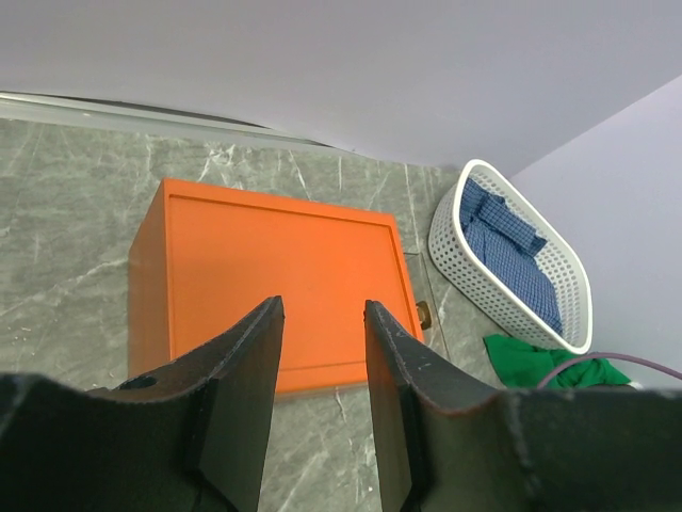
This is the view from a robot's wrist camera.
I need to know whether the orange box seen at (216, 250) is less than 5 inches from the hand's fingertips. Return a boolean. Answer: False
